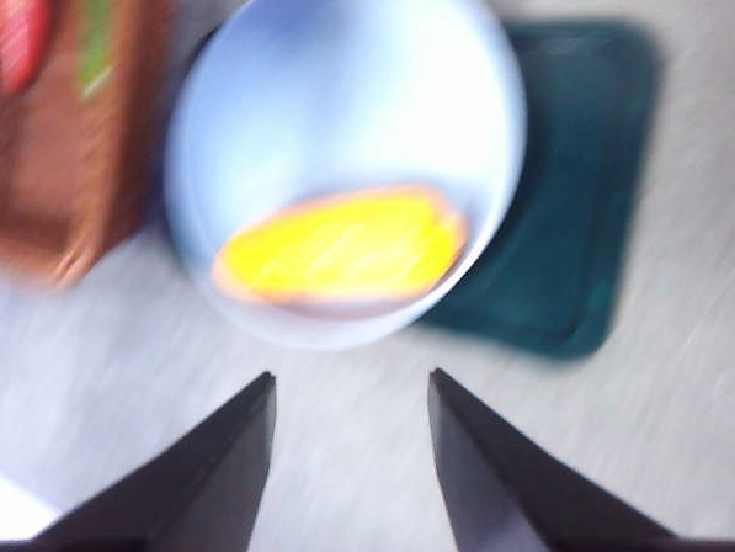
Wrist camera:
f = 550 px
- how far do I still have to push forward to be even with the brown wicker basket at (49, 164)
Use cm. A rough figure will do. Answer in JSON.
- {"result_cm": 31}
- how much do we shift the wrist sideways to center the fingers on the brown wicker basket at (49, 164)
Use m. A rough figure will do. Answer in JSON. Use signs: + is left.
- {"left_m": 0.23}
